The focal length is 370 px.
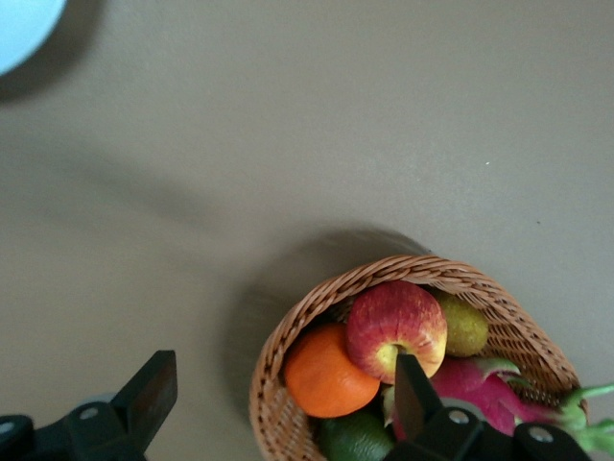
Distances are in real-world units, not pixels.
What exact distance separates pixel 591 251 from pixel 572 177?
0.083m

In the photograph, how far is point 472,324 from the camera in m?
0.303

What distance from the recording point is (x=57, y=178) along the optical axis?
0.283 metres

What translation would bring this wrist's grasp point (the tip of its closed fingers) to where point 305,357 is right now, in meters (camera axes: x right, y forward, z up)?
(0.007, 0.115, -0.030)

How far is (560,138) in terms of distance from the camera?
1.094 ft

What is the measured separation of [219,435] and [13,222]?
0.865 ft

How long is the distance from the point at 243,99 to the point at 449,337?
0.251m

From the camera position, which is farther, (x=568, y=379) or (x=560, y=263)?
(x=560, y=263)

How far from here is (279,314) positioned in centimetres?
34.1

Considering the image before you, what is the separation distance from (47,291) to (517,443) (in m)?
0.342

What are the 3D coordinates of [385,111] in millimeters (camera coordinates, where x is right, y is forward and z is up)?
(62, 306, 101)

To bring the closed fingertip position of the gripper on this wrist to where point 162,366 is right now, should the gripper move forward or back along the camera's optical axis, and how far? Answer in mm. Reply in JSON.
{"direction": "back", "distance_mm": 29}

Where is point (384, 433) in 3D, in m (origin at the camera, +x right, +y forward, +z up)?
(0.064, 0.318, -0.171)

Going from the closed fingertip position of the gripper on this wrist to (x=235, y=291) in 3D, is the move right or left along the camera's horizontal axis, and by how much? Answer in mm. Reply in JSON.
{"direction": "left", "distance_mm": 56}

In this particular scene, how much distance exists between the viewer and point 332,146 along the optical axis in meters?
0.307

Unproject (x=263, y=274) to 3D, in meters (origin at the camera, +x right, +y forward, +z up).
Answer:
(-0.041, 0.329, -0.035)

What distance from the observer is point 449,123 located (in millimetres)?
316

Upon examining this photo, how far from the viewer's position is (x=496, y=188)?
338 millimetres

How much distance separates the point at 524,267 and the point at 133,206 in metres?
0.364

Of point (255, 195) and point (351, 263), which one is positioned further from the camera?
point (351, 263)

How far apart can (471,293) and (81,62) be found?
1.128ft

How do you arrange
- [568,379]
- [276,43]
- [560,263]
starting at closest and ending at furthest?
[276,43], [568,379], [560,263]

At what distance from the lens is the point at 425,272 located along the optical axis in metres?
0.279

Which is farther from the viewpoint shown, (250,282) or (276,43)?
(250,282)

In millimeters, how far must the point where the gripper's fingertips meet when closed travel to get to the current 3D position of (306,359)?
119

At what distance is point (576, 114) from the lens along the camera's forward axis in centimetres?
32.9

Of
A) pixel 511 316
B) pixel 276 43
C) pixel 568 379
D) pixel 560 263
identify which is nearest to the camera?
pixel 276 43
